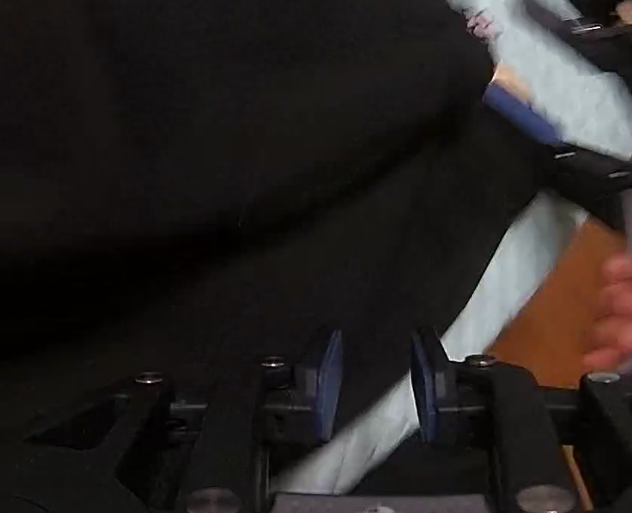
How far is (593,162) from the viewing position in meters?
0.271

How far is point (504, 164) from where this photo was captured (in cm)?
27.7

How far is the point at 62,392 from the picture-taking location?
15.1 centimetres

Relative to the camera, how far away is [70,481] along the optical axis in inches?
2.56

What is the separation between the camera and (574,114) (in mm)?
354

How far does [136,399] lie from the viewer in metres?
0.088

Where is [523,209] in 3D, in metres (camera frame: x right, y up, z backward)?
(0.107, 0.023, -0.279)

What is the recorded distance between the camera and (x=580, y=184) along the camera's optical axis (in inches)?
10.84

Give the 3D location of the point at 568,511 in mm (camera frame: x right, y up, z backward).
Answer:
(28, -30, -56)

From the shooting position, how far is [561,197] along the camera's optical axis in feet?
0.962

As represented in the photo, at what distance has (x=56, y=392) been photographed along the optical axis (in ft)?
0.493
